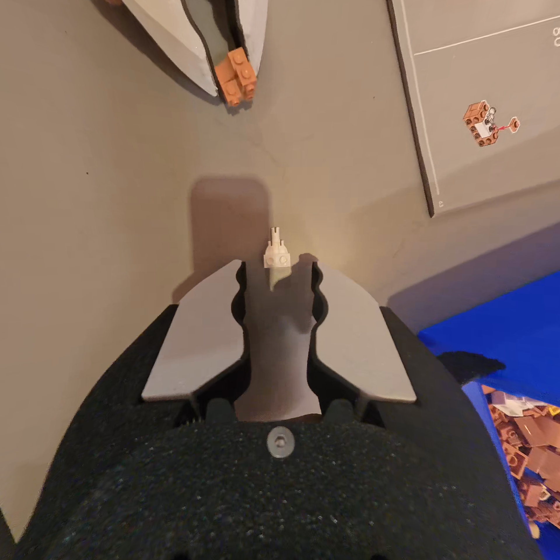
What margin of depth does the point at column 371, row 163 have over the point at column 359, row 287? 43 mm.
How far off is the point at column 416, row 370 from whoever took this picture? 69 mm.
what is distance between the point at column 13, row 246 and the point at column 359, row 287 200 mm.
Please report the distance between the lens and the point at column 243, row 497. 42 mm.
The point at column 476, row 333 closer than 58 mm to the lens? No.
